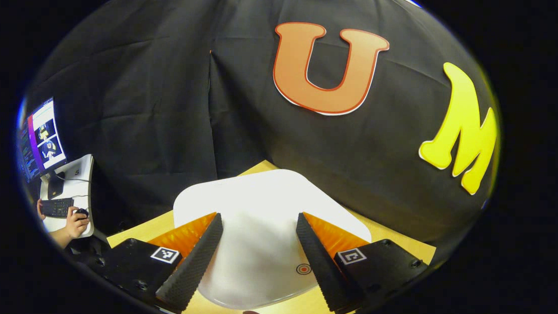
Q1. Estimate how far from the lens the surface at (268, 66) is. Round it.
A1. 42 cm

Q2. What distance is the surface at (167, 198) from the camera at? Round it.
A2. 75 cm

Q3. How long would a straight line from the surface at (364, 186) to the surface at (268, 66) be? Round it.
A3. 49 cm

Q4. dist the surface at (385, 76) to the surface at (305, 159)? Round it.
A4. 35 cm

Q5. Is the surface at (368, 58) more remote from the camera than the surface at (313, 125)? Write 1 for yes and 0 for no.
A5. 0

Q6. Given 20 cm, is the surface at (364, 186) nearer the camera than that? Write 1 for yes and 0 for no.
A6. 0

Q7. Tell me the distance from the camera to the surface at (305, 159). Round it.
A7. 49 cm

Q8. Measure how far the surface at (313, 125) and the surface at (167, 198) are from each other. Round it.
A8. 89 cm

